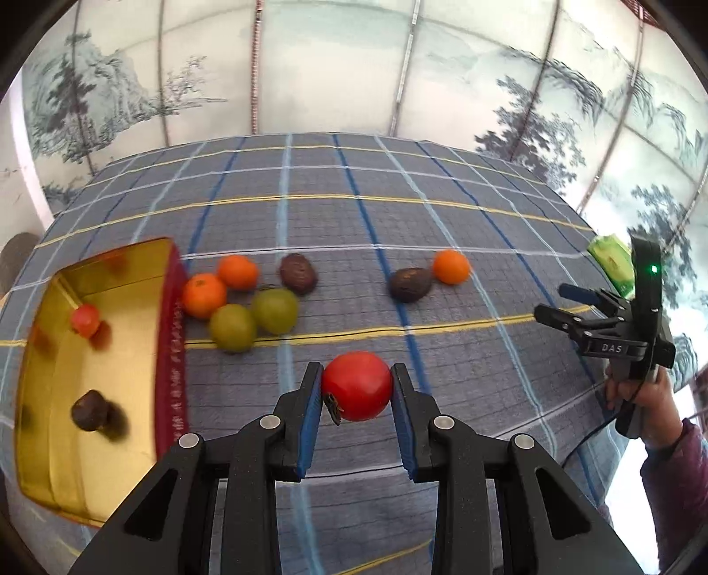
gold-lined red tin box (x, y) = <171, 354>
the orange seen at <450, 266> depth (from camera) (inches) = 10.1
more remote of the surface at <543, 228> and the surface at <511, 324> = surface at <543, 228>
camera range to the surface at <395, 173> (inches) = 17.3
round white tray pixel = round white tray not visible
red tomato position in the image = <356, 392>
